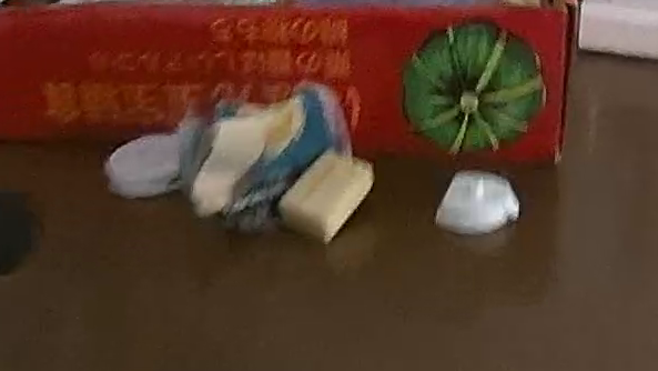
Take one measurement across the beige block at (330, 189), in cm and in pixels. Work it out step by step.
Real span ≈ 3.6 cm
Edge pixels: (296, 231), (357, 158)
Span in the image = √((357 − 296)² + (231 − 158)²) = 95 px
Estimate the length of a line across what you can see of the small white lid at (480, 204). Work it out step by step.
Real span ≈ 3.1 cm
Edge pixels: (438, 204), (519, 204)
Span in the image = 519 − 438 = 81 px
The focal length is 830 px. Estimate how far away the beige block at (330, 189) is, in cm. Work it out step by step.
Distance = focal length × real span ÷ span in the image = 830 × 3.6 ÷ 95 = 31.5 cm
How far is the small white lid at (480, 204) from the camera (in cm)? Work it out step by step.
Distance = focal length × real span ÷ span in the image = 830 × 3.1 ÷ 81 = 31.8 cm
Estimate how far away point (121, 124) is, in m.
0.371
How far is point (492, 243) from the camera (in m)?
0.301
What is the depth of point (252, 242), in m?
0.306
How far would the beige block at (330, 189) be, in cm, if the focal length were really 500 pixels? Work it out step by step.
Distance = focal length × real span ÷ span in the image = 500 × 3.6 ÷ 95 = 18.9 cm
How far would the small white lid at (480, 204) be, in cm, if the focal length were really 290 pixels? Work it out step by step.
Distance = focal length × real span ÷ span in the image = 290 × 3.1 ÷ 81 = 11.1 cm
